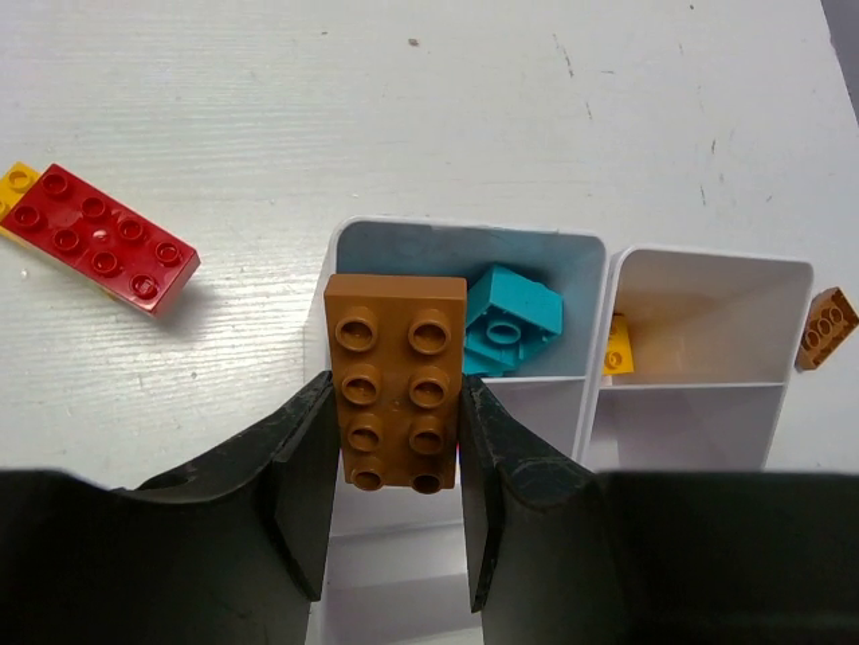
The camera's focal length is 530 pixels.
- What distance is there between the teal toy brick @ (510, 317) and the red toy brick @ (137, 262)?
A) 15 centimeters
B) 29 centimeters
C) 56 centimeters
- A
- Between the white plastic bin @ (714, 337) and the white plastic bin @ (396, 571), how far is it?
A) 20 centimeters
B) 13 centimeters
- A
